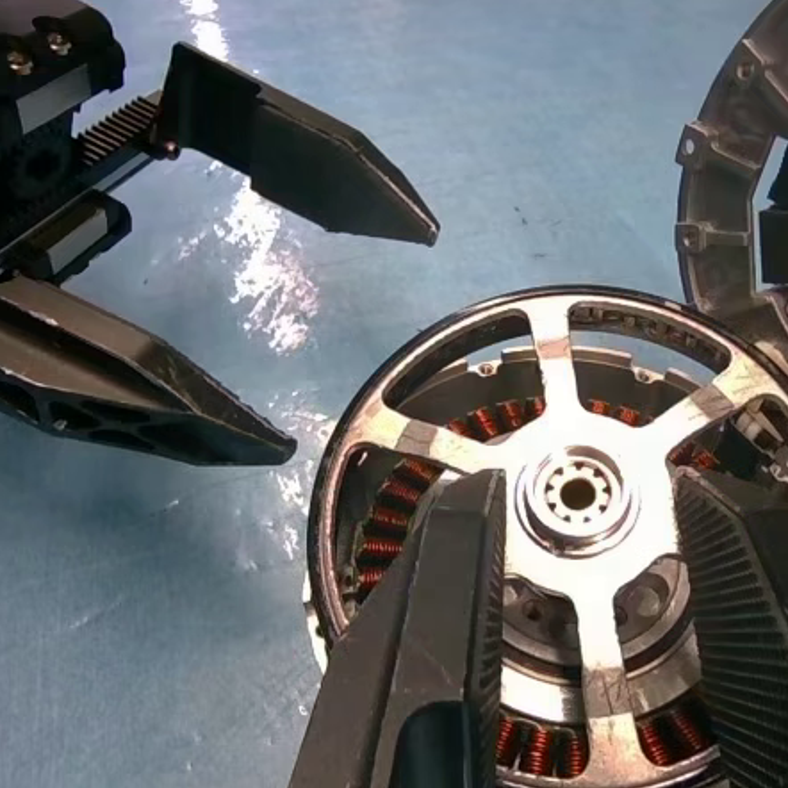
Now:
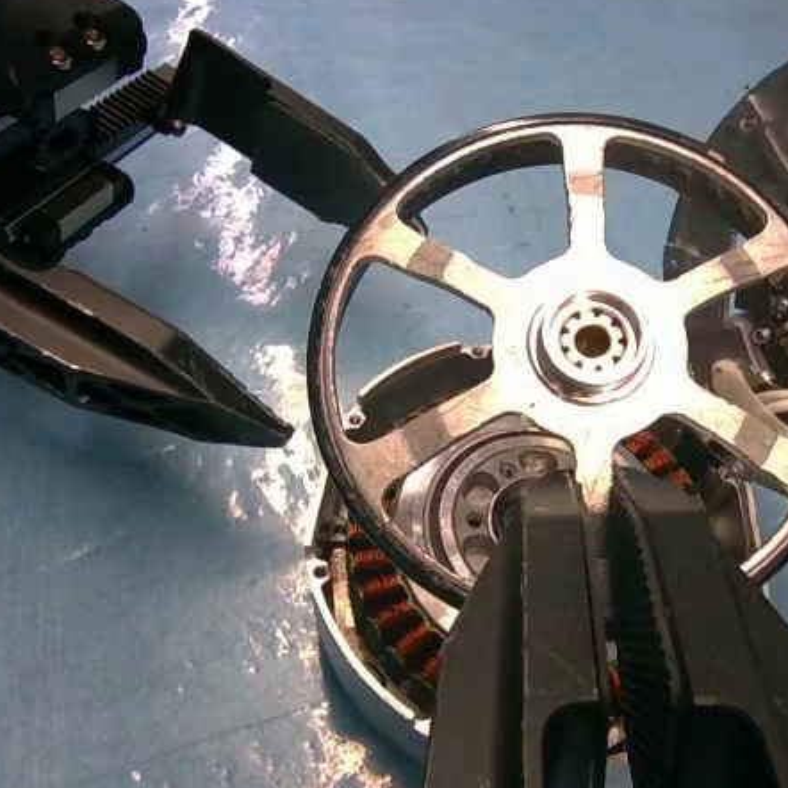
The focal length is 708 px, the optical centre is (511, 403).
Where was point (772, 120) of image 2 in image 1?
[772, 61]
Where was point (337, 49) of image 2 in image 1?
[336, 91]
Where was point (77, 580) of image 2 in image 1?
[77, 652]
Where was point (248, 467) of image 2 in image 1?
[257, 515]
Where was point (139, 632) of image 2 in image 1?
[142, 704]
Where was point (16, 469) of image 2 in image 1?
[17, 539]
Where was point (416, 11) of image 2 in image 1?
[412, 47]
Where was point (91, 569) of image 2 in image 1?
[92, 639]
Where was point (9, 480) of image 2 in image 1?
[9, 551]
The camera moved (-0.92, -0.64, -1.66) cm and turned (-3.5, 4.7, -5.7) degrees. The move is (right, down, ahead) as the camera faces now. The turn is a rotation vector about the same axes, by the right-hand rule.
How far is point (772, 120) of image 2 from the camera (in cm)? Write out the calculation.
Same point in image 1: (772, 61)
Lens distortion: small
With the camera's turn undone = (772, 61) rotated by (3.5, -4.7, 5.7) degrees = (749, 42)
Shift in y = 42 - 120 = -78 px
Pixels from centre = 42 - 403 = -361 px
Depth = (focal length * move down - pixels from centre * move ahead) / shift = (708 * (-0.64) - (-361) * (-1.66)) / (-78) = (-453.12 - 599.26) / (-78) = -1052.38 / (-78) = 13.5 cm
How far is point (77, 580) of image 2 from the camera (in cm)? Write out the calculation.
Same point in image 1: (77, 652)
Lens distortion: small
With the camera's turn undone = (77, 652) rotated by (3.5, -4.7, 5.7) degrees = (-20, 569)
Shift in x = -20 - 77 = -97 px
Pixels from centre = -20 - 511 = -531 px
Depth = (focal length * move right - pixels from centre * move ahead) / shift = (708 * (-0.92) - (-531) * (-1.66)) / (-97) = (-651.36 - 881.46) / (-97) = -1532.82 / (-97) = 15.8 cm
